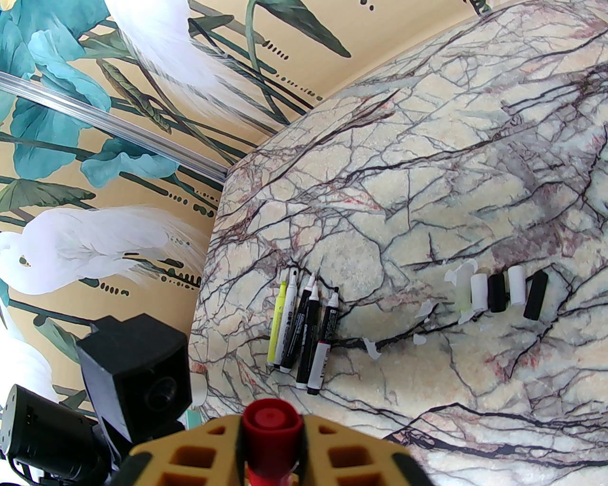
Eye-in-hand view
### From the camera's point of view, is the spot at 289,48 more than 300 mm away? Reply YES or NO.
YES

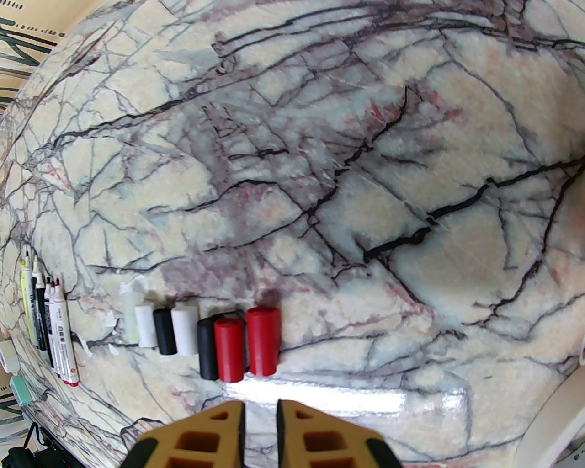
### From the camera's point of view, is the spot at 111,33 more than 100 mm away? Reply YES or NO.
YES

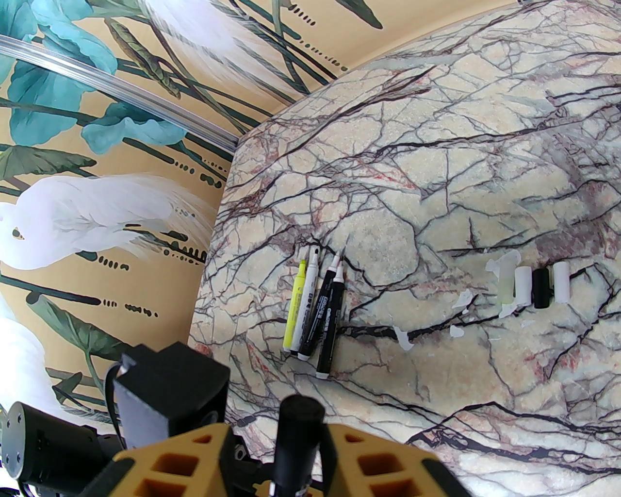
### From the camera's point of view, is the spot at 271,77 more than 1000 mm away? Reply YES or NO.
NO

